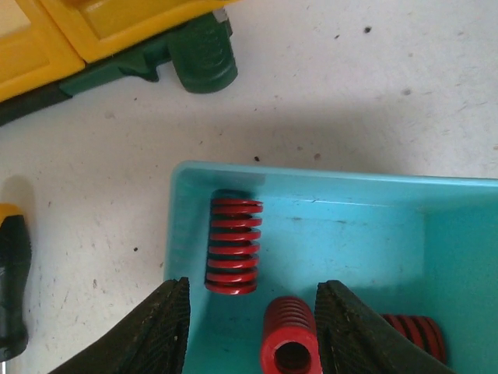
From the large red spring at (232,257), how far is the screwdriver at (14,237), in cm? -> Best guess: 14 centimetres.
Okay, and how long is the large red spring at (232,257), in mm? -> Around 51 millimetres long.
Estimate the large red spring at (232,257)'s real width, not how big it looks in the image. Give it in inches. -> Approximately 1 inch.
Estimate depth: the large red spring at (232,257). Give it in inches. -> It's about 6 inches away.
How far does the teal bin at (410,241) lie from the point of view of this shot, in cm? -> That's 18 centimetres.
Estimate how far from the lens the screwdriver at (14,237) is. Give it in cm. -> The camera is 19 centimetres from the screwdriver at (14,237).
